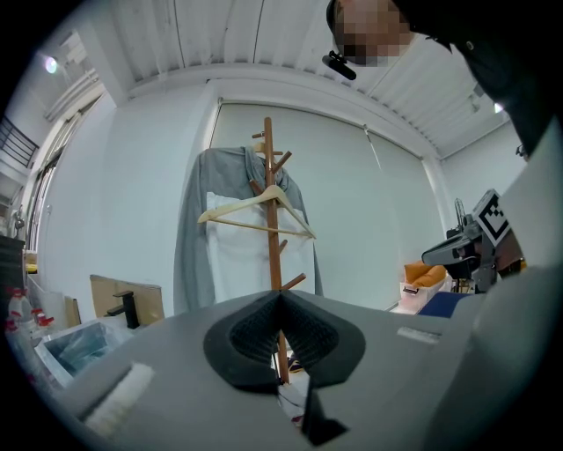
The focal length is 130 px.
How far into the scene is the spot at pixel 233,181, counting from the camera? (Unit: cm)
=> 36.9 centimeters
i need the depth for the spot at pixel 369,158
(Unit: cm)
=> 127.5 centimeters
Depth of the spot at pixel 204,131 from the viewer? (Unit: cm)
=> 76.7 centimeters
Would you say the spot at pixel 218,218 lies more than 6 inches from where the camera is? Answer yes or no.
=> Yes
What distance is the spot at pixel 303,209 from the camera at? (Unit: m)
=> 0.600 meters
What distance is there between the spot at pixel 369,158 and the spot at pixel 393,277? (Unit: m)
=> 1.301 meters
